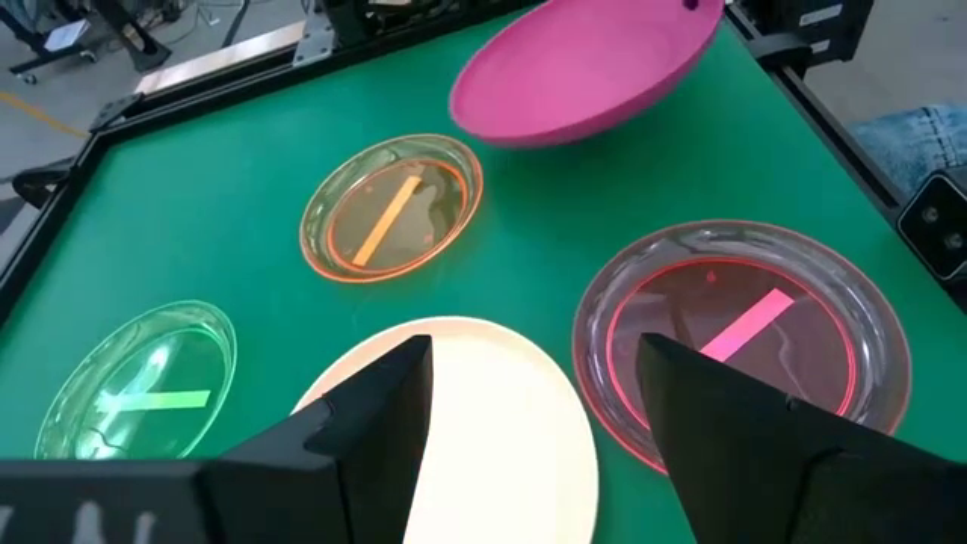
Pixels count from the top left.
In the wrist camera image, what side-to-side and up-down translation aligns the tool tip with the white plate at (470, 408), in centimetres? Answer in JSON. Use signs: + is right and down. -> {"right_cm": -2.0, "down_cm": 10.9}
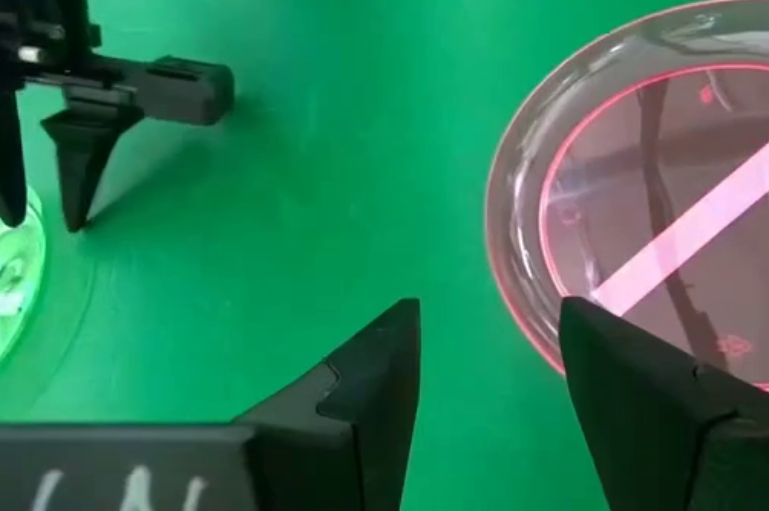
In the wrist camera image, what side-to-side and up-down translation aligns the tool tip with the pink plate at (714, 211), in centimetres? Answer in JSON. Use signs: + is right and down. -> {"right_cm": 7.6, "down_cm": -1.0}
